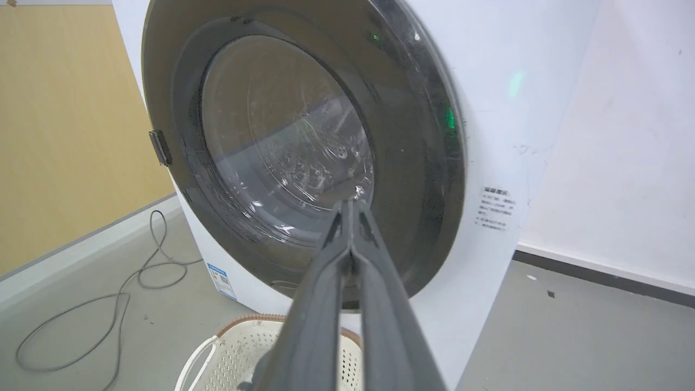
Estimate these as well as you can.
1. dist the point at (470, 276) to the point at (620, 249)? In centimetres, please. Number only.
69.0
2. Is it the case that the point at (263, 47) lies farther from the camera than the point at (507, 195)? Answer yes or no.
Yes.
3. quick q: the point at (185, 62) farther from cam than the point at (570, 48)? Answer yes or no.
Yes.
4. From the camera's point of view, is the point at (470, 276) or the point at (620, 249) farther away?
point at (620, 249)
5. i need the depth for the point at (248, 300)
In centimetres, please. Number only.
65.7
